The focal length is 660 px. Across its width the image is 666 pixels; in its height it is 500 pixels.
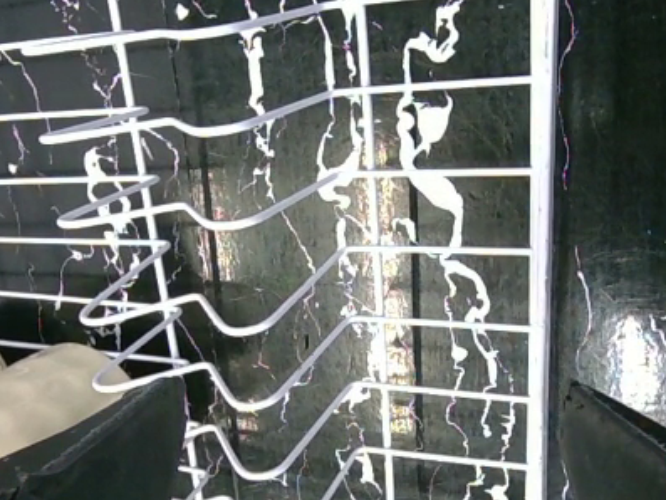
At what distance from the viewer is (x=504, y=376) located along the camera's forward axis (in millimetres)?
275

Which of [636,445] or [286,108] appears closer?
[636,445]

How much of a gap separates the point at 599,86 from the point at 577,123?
0.048ft

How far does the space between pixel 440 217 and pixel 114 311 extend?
0.19m

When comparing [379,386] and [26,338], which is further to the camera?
[26,338]

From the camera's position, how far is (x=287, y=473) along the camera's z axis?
0.33 meters

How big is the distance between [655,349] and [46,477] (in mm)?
228

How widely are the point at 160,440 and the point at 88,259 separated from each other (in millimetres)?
247

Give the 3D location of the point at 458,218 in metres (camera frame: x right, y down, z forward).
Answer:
(0.052, -0.012, 0.270)

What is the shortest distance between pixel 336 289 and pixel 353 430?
0.231 ft

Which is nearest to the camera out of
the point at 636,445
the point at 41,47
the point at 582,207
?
the point at 636,445

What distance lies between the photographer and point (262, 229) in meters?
0.31

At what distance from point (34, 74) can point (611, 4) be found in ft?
0.89

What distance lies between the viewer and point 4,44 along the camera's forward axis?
0.35 metres

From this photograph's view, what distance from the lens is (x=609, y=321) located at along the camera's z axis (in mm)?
252

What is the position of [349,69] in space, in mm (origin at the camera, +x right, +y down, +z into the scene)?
(7, -73, 277)

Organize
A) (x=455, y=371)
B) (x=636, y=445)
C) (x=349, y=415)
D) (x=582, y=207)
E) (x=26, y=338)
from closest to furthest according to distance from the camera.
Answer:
(x=636, y=445) → (x=582, y=207) → (x=455, y=371) → (x=349, y=415) → (x=26, y=338)

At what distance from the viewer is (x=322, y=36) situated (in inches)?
10.97

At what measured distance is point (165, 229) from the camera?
33.3cm

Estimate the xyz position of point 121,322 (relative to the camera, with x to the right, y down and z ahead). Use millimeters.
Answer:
(-113, 40, 358)

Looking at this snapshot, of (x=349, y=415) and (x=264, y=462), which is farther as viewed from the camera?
(x=264, y=462)

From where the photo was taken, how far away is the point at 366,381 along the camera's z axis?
30.2 centimetres

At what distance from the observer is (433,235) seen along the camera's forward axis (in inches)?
10.85
